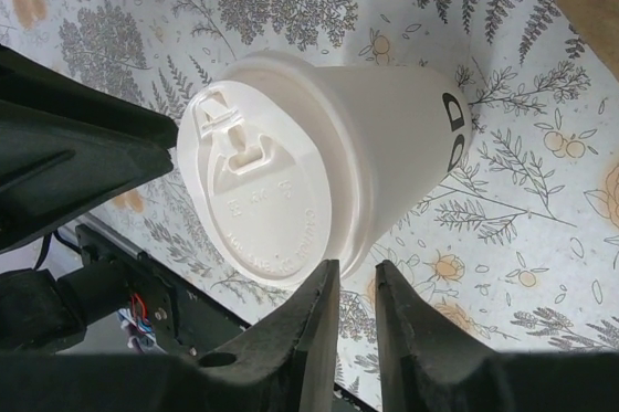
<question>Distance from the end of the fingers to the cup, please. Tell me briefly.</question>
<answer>roughly 3.7 cm</answer>
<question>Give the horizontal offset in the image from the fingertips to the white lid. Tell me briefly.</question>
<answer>Best guess: 3.6 cm to the left.</answer>
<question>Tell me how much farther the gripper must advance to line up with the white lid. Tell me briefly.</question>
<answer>3.4 cm.</answer>
